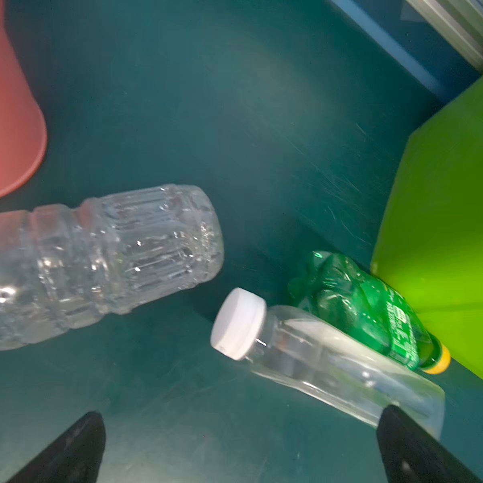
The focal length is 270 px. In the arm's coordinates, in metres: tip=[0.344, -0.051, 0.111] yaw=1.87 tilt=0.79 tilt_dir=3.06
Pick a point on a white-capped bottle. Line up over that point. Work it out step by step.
White-capped bottle: at (318, 356)
Spot straight below the gripper: (183, 379)
Gap right in the picture ≈ 0.067 m
Gap up in the picture ≈ 0.015 m
Picture right, in the arm's axes = (cos(yaw), sin(yaw)) = (cos(1.87), sin(1.87)) = (-0.295, 0.956)
Picture up, in the arm's axes = (-sin(yaw), cos(yaw)) = (-0.956, -0.295)
Move = gap right × picture right + gap up × picture up = 0.067 × (-0.295, 0.956) + 0.015 × (-0.956, -0.295) = (-0.034, 0.060) m
New position = tip + move = (0.344, -0.051) + (-0.034, 0.060) = (0.310, 0.009) m
Distance to move = √((-0.034)² + 0.060²) = 0.069 m
Lined up before moving (within 0.02 m)? 0.069 ≥ 0.02, so no
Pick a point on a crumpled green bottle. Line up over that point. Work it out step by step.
Crumpled green bottle: at (367, 310)
Spot straight below the gripper: (183, 379)
Gap right in the picture ≈ 0.120 m
Gap up in the picture ≈ 0.042 m
Picture right, in the arm's axes = (cos(yaw), sin(yaw)) = (cos(1.87), sin(1.87)) = (-0.295, 0.956)
Picture up, in the arm's axes = (-sin(yaw), cos(yaw)) = (-0.956, -0.295)
Move = gap right × picture right + gap up × picture up = 0.120 × (-0.295, 0.956) + 0.042 × (-0.956, -0.295) = (-0.076, 0.102) m
New position = tip + move = (0.344, -0.051) + (-0.076, 0.102) = (0.268, 0.051) m
Distance to move = √((-0.076)² + 0.102²) = 0.127 m
Lined up before moving (within 0.02 m)? 0.127 ≥ 0.02, so no
